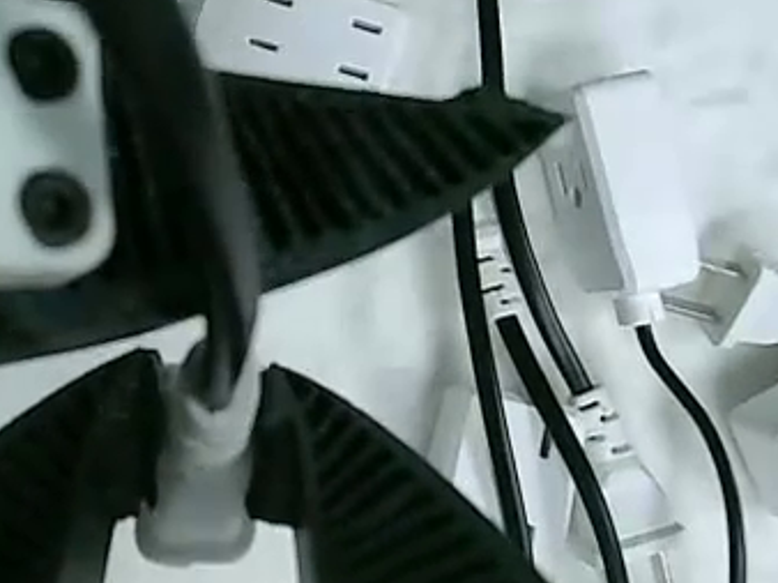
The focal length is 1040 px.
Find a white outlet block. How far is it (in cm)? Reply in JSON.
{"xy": [265, 26], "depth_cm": 25.5}
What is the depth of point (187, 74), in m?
0.082
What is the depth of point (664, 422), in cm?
24.7
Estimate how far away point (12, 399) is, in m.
0.242
